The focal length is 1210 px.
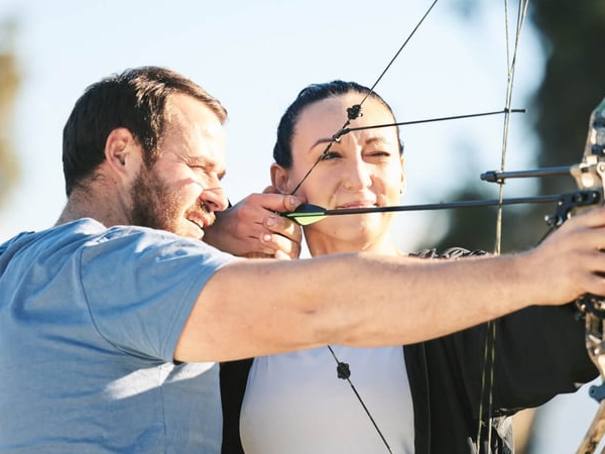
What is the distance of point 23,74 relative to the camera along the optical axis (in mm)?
11676

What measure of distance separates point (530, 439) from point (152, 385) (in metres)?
9.35

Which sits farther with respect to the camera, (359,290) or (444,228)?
(444,228)

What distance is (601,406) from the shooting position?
6.03 feet

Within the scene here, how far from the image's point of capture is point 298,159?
2897mm

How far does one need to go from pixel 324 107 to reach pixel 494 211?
7862 mm

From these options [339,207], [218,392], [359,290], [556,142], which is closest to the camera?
[359,290]

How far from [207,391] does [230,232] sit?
0.68 metres

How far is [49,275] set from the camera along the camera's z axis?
6.39ft

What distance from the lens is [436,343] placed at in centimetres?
246

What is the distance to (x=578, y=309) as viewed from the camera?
6.23ft

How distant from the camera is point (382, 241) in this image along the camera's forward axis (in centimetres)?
284

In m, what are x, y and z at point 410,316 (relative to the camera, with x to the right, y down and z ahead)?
(0.15, 0.12, 1.67)

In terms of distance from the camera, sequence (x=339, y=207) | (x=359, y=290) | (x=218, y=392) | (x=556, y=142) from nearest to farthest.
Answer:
1. (x=359, y=290)
2. (x=218, y=392)
3. (x=339, y=207)
4. (x=556, y=142)

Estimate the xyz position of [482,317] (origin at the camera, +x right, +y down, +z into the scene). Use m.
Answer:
(0.25, 0.12, 1.65)

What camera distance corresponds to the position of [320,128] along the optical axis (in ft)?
9.40

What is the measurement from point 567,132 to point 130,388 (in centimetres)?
843

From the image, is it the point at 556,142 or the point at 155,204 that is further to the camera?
the point at 556,142

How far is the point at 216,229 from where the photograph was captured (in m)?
2.83

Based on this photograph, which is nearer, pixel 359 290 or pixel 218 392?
pixel 359 290

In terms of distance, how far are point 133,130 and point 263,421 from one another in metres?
0.64

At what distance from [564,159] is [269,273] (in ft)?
27.3

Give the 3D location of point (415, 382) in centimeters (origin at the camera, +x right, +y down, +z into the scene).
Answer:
(23, 31, 242)
